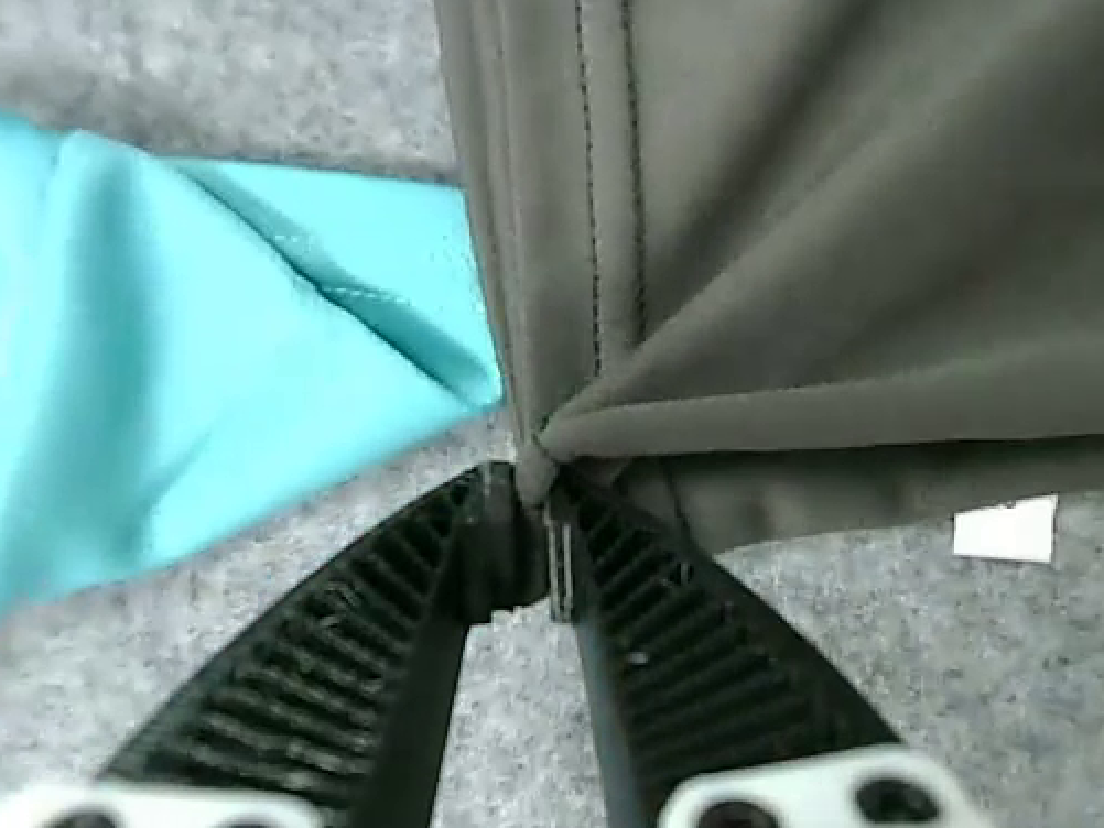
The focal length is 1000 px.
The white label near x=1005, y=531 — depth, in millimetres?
Approx. 145 mm

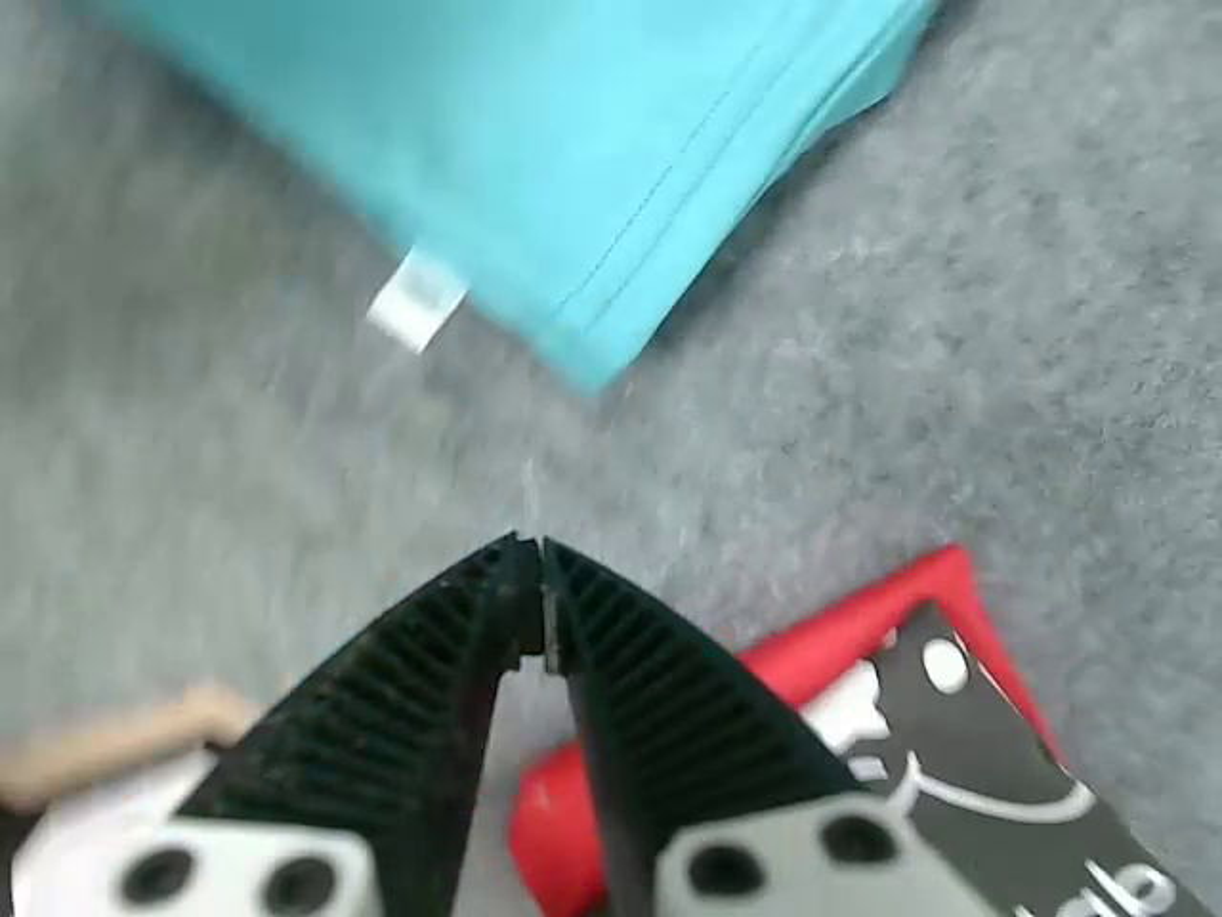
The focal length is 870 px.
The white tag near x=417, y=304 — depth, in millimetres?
Approx. 204 mm

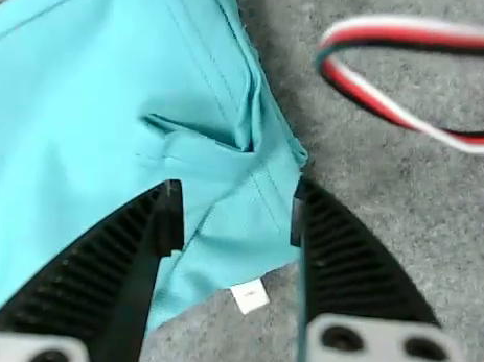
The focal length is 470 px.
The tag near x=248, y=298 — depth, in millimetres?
Approx. 220 mm

